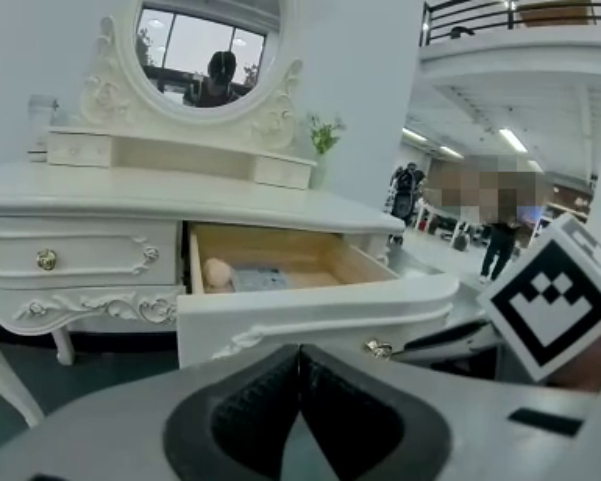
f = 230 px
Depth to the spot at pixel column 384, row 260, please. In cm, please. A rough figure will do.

57 centimeters.

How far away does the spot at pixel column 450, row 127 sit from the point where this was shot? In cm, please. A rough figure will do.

407 centimeters or so.

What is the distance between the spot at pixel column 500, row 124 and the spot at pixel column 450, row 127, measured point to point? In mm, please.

Roughly 1005 millimeters.

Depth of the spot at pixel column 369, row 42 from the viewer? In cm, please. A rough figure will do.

75 centimeters.

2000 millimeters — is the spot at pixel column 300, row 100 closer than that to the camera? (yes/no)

Yes.

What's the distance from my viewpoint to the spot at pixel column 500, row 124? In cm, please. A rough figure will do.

340 centimeters.

